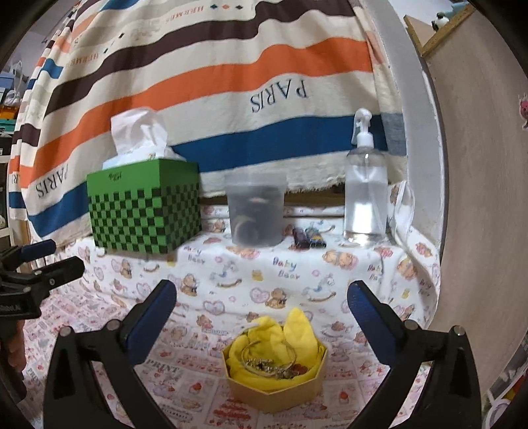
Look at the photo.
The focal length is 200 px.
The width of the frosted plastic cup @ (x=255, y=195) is 7.7 cm.
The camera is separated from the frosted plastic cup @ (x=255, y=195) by 26.7 cm.
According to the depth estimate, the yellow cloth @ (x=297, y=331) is 23.0 cm from the camera.
